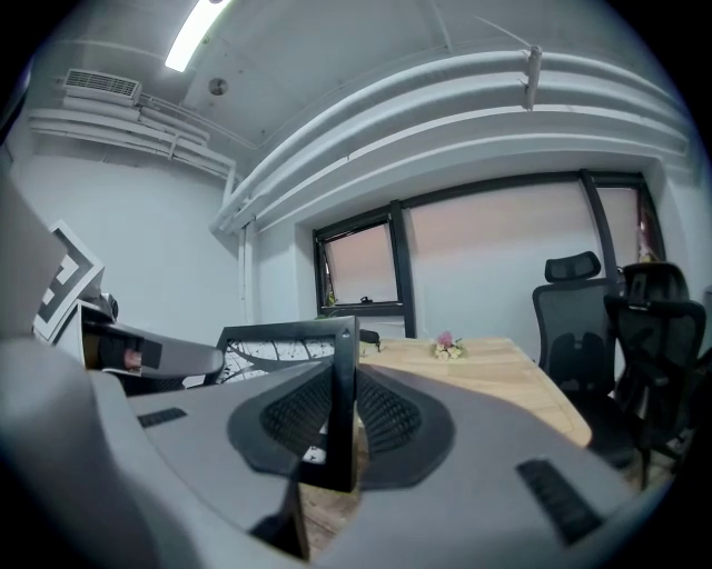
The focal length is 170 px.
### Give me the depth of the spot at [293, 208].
Looks like 1.578 metres.

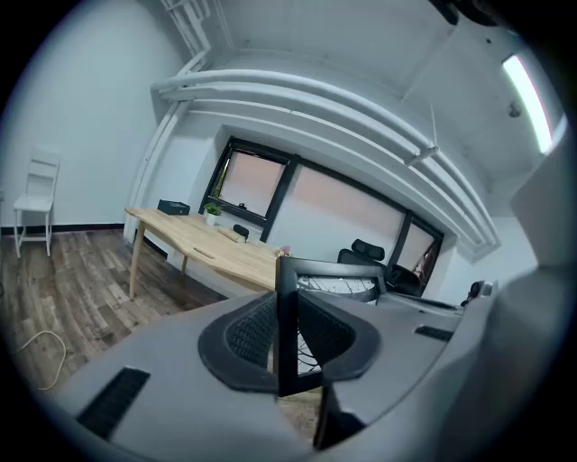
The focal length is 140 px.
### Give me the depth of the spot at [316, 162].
Looks like 1.499 metres.

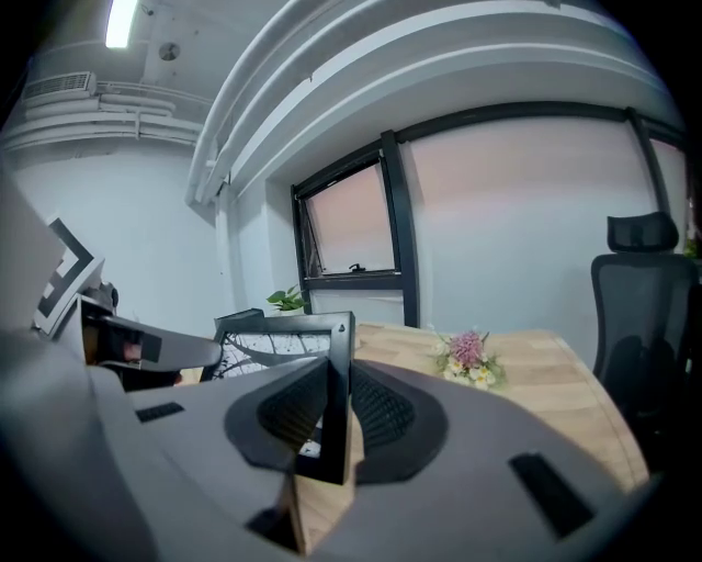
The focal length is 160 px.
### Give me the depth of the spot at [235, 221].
Looks like 1.543 metres.

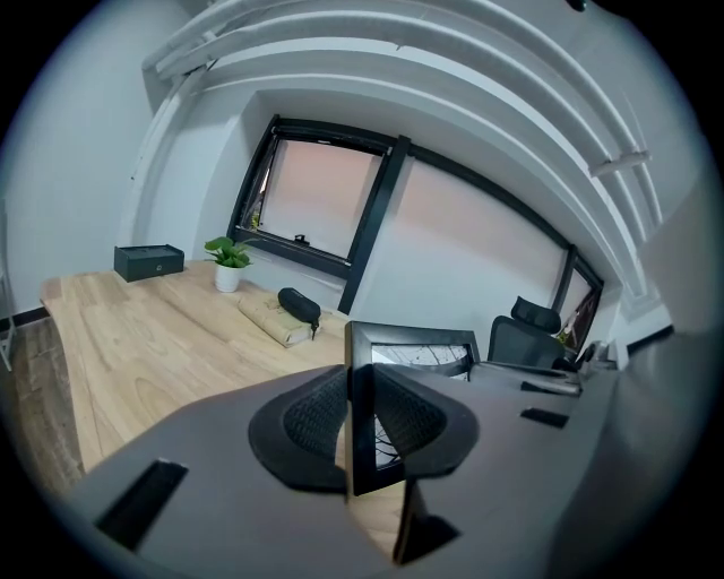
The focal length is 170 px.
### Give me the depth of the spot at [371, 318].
Looks like 1.109 metres.

